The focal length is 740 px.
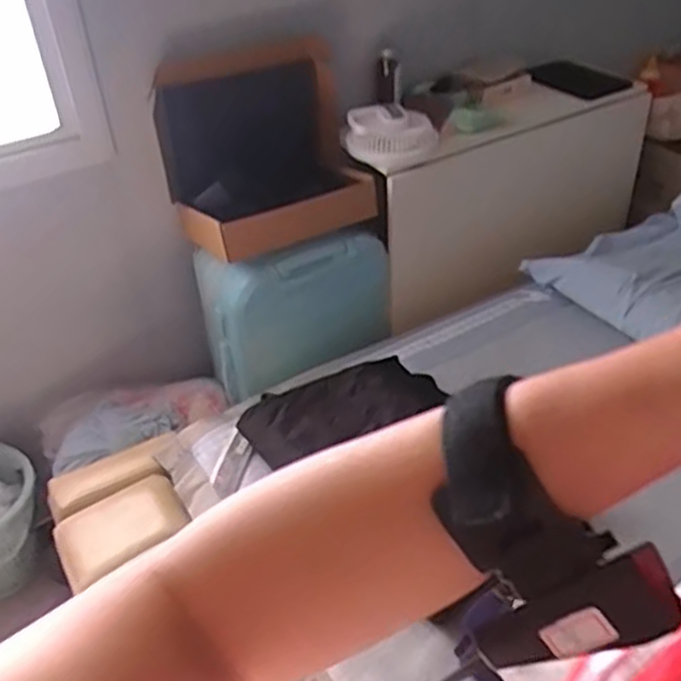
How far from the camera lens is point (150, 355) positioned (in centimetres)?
197.9

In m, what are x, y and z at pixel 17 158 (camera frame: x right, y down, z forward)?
(-0.627, -0.353, 1.436)

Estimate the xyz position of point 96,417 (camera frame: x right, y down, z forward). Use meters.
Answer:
(-0.560, 0.176, 1.698)

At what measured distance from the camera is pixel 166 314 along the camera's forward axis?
1925 mm

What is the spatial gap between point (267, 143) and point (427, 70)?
0.444m

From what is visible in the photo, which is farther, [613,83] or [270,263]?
[613,83]

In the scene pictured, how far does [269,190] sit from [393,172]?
0.292 metres

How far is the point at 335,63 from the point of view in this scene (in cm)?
162.8

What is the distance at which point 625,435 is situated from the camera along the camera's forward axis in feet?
0.759

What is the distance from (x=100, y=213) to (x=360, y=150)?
60.3 cm

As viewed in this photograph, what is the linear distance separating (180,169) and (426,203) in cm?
54.1

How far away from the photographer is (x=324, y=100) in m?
1.657

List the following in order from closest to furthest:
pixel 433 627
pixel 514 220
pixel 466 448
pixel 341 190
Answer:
pixel 466 448 < pixel 433 627 < pixel 341 190 < pixel 514 220

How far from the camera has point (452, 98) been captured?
5.657ft

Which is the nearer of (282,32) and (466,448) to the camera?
(466,448)

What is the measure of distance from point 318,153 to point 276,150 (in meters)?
0.107

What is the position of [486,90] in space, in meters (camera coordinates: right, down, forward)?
(0.350, -0.601, 1.776)

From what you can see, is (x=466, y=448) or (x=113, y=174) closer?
(x=466, y=448)

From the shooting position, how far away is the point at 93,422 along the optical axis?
1673mm

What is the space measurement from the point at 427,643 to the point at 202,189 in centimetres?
105.5

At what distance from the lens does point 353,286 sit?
168.7cm

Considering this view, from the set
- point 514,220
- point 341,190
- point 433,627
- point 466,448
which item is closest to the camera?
point 466,448

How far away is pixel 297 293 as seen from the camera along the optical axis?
5.338 feet
